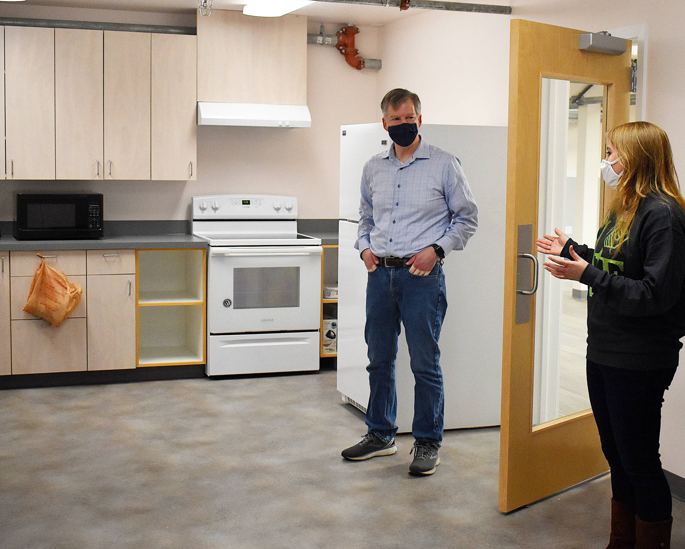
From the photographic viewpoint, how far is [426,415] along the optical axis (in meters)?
3.38

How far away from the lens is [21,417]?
4098 mm

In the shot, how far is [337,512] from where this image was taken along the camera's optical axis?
117 inches

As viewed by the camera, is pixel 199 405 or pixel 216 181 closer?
pixel 199 405

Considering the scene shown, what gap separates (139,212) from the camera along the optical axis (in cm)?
538

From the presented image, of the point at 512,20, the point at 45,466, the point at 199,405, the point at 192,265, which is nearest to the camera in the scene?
the point at 512,20

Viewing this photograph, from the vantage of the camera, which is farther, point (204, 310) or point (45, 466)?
point (204, 310)

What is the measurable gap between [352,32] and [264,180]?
1.26m

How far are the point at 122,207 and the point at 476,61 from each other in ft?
8.37

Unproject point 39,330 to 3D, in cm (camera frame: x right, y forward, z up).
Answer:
(-181, 464, -33)

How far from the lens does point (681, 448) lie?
3.11 metres

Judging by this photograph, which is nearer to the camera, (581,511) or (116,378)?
(581,511)

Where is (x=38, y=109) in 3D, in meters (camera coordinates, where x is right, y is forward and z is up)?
(-1.87, 4.79, 1.01)

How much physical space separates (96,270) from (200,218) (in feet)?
3.05

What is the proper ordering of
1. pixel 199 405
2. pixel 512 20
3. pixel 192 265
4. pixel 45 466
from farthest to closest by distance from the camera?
1. pixel 192 265
2. pixel 199 405
3. pixel 45 466
4. pixel 512 20

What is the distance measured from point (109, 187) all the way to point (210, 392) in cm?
165

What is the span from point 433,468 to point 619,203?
5.20ft

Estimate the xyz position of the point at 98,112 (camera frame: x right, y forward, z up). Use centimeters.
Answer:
(-154, 491, 102)

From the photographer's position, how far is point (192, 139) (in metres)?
5.13

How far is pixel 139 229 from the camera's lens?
5375mm

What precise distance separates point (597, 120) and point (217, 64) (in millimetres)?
2813

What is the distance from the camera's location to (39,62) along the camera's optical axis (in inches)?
188

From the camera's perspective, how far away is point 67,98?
4.84m
